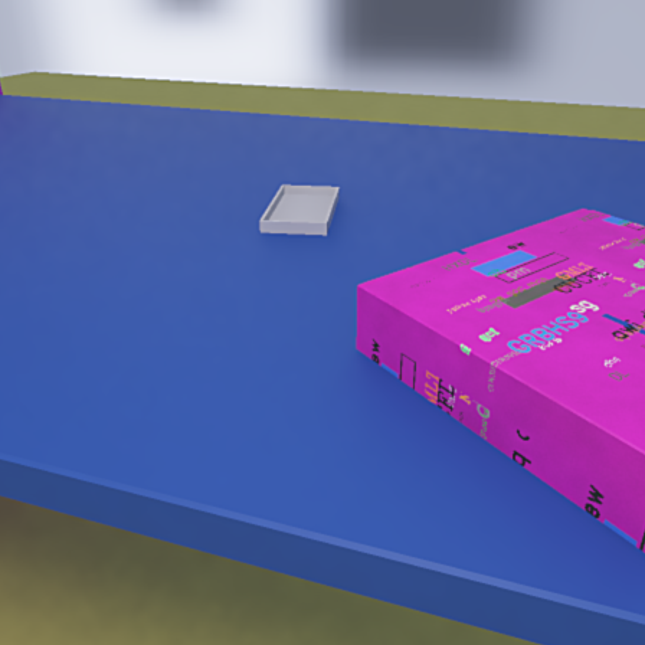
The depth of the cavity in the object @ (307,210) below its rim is 0.9 cm.
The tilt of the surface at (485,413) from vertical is 0 deg.
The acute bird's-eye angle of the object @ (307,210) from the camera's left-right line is 83 deg.
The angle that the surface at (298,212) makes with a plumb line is 90 deg.
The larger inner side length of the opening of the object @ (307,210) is 10.3 cm.
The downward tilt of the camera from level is 30 deg.
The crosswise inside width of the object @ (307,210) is 5.6 cm.
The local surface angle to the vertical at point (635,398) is 90 deg.
